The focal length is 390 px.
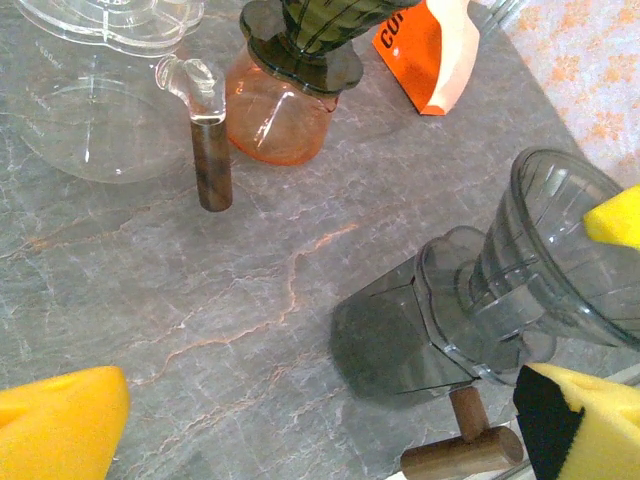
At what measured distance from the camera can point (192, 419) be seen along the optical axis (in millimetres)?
226

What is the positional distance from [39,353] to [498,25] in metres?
0.929

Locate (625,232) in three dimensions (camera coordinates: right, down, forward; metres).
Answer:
(0.150, -0.004, 0.188)

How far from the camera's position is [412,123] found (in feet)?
1.559

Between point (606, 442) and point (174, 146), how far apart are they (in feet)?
1.020

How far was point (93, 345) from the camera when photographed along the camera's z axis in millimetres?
222

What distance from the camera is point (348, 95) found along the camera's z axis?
44.4 centimetres

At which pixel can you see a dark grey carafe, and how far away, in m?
(405, 335), 0.216 m

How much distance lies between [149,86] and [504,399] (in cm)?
40.1

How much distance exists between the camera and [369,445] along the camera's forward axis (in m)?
0.265

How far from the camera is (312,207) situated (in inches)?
13.46

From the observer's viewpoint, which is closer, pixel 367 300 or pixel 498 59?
pixel 367 300

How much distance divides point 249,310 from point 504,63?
2.267 feet

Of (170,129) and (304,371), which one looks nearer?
(304,371)

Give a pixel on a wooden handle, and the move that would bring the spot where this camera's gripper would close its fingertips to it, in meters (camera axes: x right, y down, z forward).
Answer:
(462,453), offset (0.080, 0.082, 0.121)

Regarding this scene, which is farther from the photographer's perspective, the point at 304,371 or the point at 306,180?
the point at 306,180

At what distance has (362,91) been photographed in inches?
18.14

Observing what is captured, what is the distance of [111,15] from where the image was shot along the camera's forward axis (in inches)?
7.37

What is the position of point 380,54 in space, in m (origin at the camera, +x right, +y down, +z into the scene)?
(0.086, -0.246, 0.516)

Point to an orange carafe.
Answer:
(272, 112)
